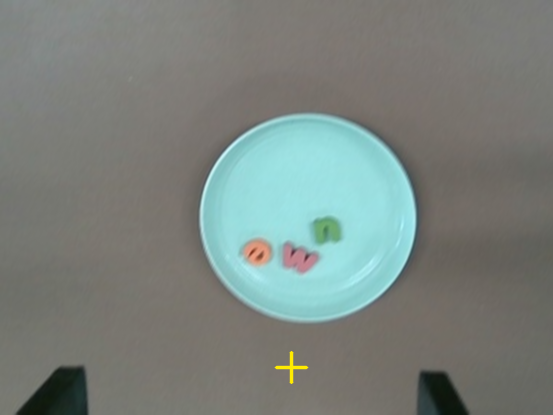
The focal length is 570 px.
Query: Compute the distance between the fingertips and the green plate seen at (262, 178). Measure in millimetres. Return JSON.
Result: {"result_mm": 370}
